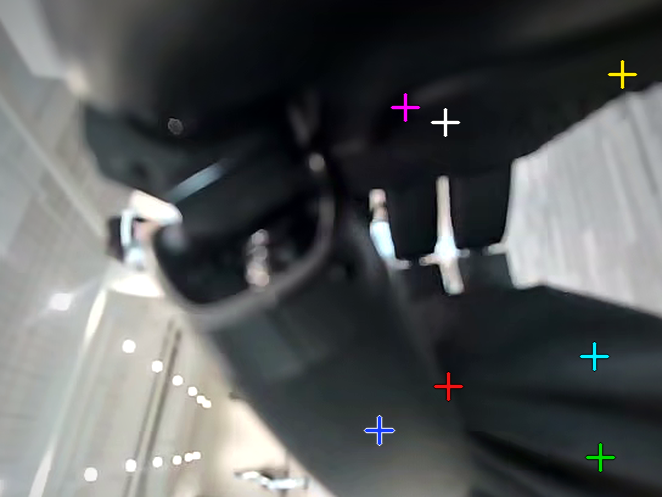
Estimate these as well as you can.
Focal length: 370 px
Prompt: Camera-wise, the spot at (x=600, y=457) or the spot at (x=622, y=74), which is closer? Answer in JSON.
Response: {"answer": "spot at (x=622, y=74)"}

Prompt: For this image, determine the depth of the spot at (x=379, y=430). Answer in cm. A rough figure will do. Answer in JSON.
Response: {"answer_cm": 9}

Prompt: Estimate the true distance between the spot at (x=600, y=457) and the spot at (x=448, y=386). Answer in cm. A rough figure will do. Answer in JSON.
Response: {"answer_cm": 4}

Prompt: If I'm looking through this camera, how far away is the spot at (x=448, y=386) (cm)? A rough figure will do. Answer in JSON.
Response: {"answer_cm": 10}

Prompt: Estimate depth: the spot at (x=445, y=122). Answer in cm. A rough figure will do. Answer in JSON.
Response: {"answer_cm": 6}

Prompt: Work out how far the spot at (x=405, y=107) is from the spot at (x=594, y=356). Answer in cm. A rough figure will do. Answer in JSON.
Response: {"answer_cm": 8}

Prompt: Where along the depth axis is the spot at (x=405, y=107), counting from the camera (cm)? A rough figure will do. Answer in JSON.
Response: {"answer_cm": 6}

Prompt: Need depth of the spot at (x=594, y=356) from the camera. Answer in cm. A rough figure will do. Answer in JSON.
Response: {"answer_cm": 9}

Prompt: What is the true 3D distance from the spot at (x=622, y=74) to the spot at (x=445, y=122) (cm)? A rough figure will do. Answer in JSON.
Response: {"answer_cm": 3}

